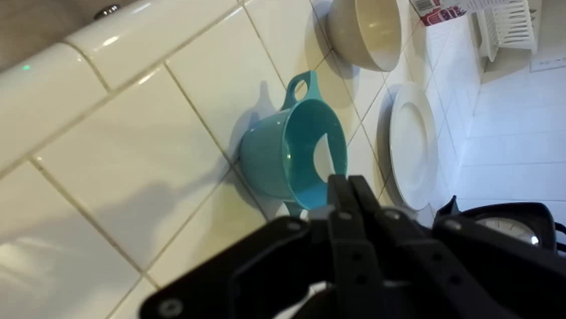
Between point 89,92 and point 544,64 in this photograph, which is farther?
point 544,64

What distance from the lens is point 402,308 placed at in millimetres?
88

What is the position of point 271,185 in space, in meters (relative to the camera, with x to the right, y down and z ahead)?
(-0.009, 0.021, 0.294)

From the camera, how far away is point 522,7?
1039 mm

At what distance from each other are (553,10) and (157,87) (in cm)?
155.9

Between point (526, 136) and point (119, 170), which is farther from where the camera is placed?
point (526, 136)

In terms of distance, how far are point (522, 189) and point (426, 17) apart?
43.0 cm

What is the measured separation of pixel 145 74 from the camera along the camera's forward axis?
0.258 metres

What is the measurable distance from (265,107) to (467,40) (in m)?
0.885

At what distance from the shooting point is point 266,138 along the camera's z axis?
29.5 cm

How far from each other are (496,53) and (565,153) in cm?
54.1

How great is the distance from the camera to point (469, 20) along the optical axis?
1.044 m

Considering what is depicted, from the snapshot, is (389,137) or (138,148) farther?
(389,137)

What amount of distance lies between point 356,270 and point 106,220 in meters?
0.191

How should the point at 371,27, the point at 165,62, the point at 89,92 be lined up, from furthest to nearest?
the point at 371,27, the point at 165,62, the point at 89,92

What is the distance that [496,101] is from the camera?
1.073 m

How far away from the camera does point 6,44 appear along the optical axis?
0.923m

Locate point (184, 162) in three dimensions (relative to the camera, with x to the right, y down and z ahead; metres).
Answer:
(-0.075, 0.002, 0.279)

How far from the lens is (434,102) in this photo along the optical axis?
76.7 cm

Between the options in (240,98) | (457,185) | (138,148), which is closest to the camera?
(138,148)

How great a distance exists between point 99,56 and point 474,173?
0.892 meters

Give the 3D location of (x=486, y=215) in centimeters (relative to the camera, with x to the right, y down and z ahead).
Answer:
(40.1, 10.9, 72.6)

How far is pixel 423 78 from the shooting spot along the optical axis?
71.7cm
